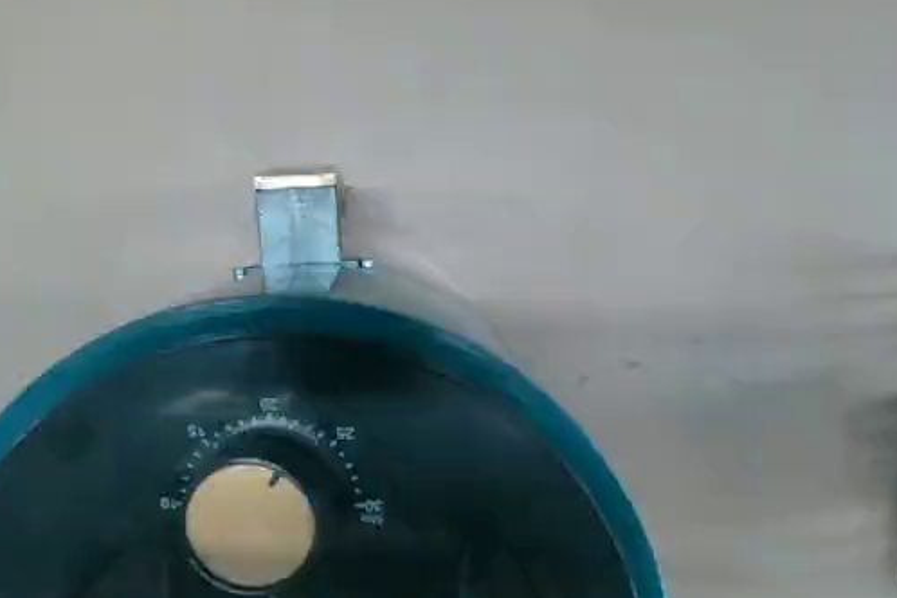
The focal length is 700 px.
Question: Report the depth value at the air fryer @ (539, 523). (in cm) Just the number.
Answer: 18.0

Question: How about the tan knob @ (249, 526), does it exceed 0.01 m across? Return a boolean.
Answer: true

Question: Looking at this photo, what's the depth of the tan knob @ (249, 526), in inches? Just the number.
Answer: 6.3

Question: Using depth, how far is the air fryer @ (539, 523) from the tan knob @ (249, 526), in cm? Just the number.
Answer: 7.5

